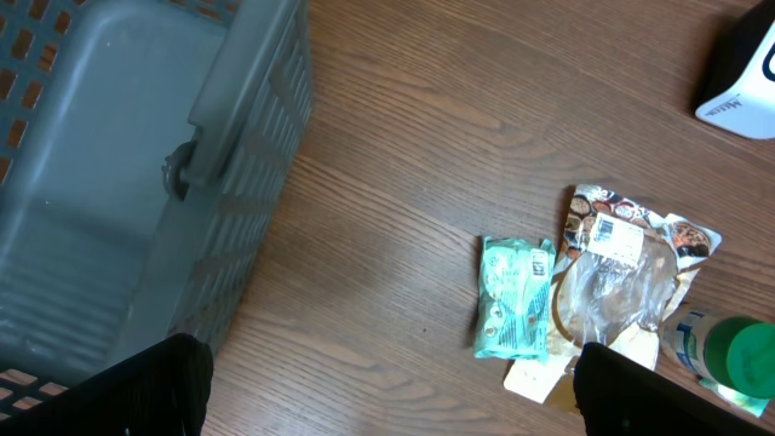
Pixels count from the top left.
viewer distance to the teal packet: 389 mm
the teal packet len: 117 mm
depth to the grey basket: 374 mm
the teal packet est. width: 70 mm
